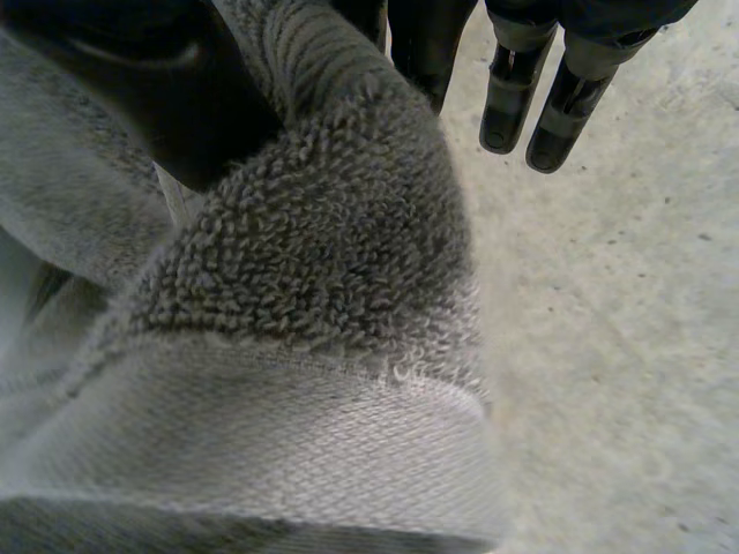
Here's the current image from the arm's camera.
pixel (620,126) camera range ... 54.2 centimeters
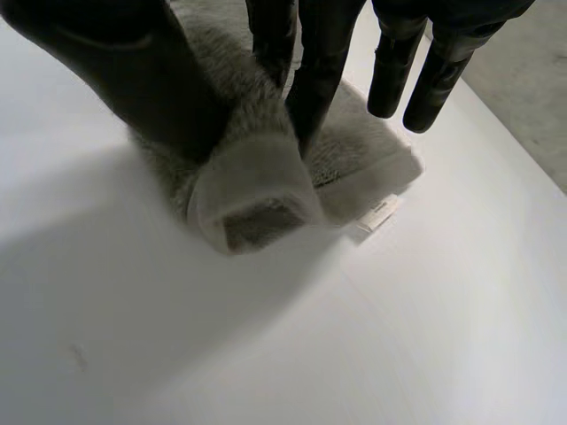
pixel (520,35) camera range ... 51.4 centimeters
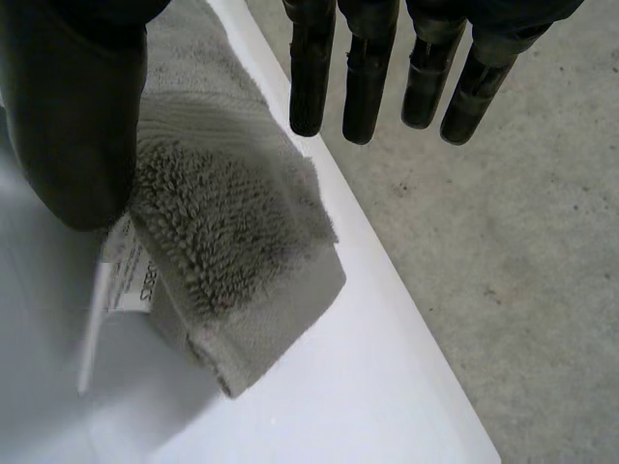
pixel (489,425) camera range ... 56.2 centimeters
